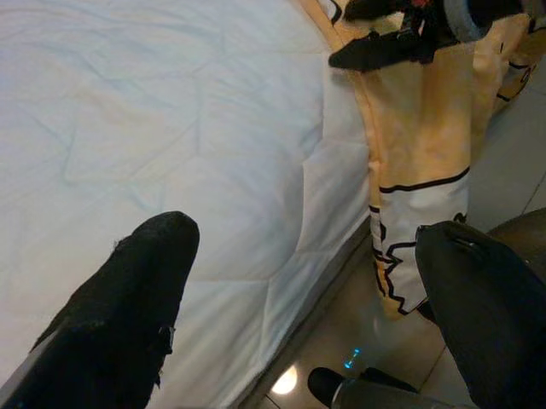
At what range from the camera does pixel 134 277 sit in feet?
0.225

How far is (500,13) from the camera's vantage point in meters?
0.238

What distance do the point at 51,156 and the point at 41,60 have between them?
131mm

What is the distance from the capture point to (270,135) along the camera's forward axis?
0.313 m

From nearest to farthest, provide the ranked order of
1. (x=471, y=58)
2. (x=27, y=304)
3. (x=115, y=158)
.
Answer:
(x=27, y=304) < (x=115, y=158) < (x=471, y=58)

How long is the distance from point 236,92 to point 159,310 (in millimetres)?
282

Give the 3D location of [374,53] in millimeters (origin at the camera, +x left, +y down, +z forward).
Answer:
(-80, -124, 282)

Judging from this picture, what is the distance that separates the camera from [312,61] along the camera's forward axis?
0.328 metres

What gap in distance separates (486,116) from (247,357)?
0.364m

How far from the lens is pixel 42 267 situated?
279 mm

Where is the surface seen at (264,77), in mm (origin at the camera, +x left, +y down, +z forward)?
(11, -121, 329)

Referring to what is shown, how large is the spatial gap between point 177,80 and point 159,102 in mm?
29

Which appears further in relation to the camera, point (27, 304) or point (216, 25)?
point (216, 25)

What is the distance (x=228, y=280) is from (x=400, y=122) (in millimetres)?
220

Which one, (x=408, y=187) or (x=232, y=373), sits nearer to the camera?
(x=232, y=373)

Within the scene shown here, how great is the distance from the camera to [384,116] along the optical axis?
13.00 inches

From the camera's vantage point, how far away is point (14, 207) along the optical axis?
11.92 inches

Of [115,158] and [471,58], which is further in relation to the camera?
[471,58]

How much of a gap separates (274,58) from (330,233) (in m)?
0.176

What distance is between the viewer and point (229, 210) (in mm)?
292

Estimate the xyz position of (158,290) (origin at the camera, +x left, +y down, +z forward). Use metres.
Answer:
(0.025, 0.018, 0.075)

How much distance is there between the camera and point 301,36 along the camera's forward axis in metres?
0.340

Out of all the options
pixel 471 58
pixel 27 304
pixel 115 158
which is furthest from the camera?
pixel 471 58
